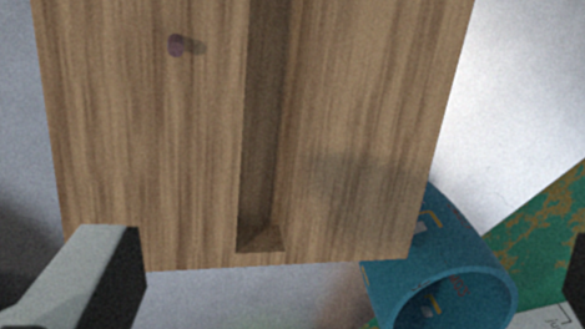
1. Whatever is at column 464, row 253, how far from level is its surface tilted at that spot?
90 degrees.
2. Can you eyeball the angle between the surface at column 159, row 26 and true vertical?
90 degrees.
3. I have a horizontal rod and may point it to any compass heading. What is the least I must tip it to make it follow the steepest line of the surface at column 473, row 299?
89 degrees.
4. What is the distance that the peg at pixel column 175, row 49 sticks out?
0.6cm.
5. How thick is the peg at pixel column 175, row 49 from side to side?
0.4cm.
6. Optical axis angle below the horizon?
56 degrees.
